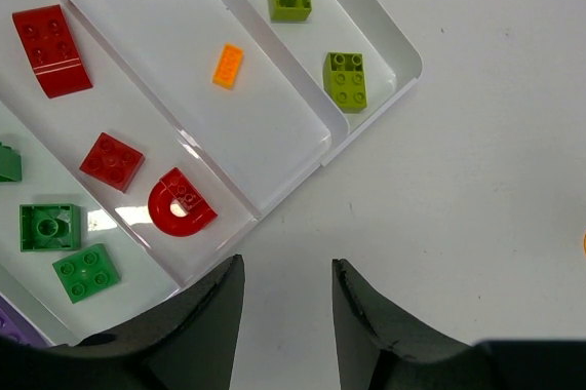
The width of the red lego brick located at (49, 45) is 3.2 centimetres.
From where the picture was taken, the red lego brick located at (49, 45) is about 28.1 centimetres away.
